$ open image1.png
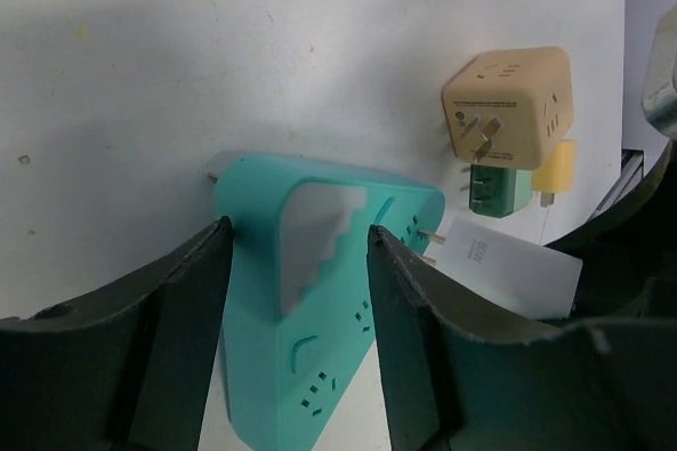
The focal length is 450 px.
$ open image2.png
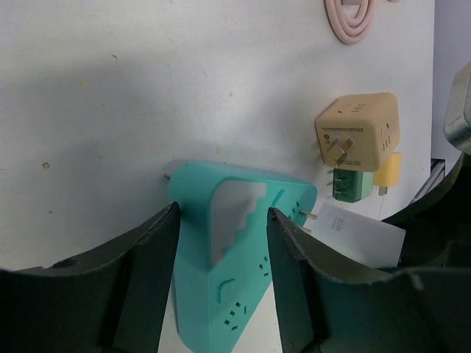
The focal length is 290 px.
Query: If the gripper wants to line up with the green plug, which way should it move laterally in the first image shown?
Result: right
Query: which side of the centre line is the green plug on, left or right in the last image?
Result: right
